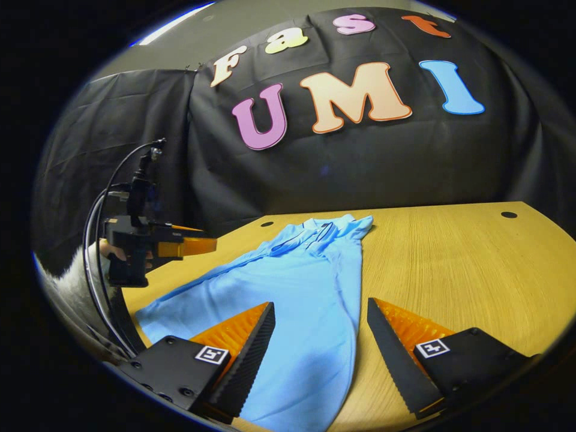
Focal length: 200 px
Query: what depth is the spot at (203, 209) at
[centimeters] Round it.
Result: 101 cm
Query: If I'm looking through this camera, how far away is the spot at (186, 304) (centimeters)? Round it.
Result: 29 cm
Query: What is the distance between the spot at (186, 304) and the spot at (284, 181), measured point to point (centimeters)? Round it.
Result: 63 cm
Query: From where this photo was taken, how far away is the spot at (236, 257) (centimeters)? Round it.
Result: 50 cm
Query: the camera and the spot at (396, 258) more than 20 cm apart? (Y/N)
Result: Y
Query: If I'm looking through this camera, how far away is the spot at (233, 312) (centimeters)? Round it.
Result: 26 cm
